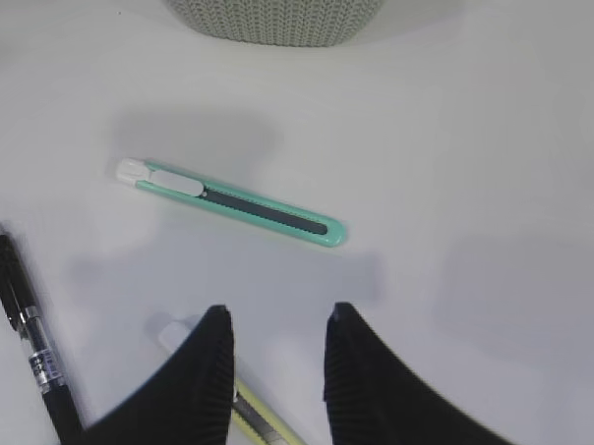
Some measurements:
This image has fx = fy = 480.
1. Is the fingertip distance to the sage-green basket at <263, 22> shorter than 18 inches?
Yes.
2. Distance from the end of the fingers to the teal utility knife at <175, 184>, please. A rough figure will do. Use a full sentence.
The distance separating the teal utility knife at <175, 184> from the fingertips is 6 inches.
